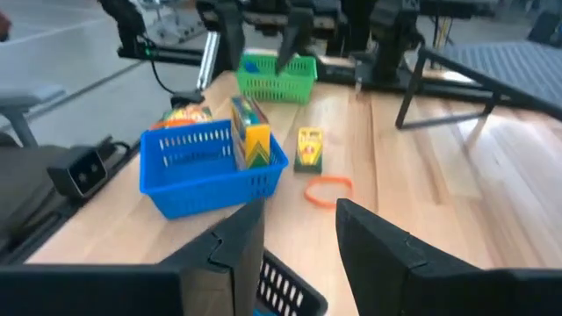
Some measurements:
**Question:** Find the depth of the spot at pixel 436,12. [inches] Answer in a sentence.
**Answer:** The spot at pixel 436,12 sits about 35.2 inches away.

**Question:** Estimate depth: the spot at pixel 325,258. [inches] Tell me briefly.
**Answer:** Close to 11.3 inches.

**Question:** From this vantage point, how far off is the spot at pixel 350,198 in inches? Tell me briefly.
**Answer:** Maybe 14.0 inches.

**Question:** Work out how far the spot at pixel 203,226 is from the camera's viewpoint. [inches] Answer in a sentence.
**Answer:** I'd estimate 12.2 inches.

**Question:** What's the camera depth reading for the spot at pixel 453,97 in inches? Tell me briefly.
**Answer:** Around 23.4 inches.

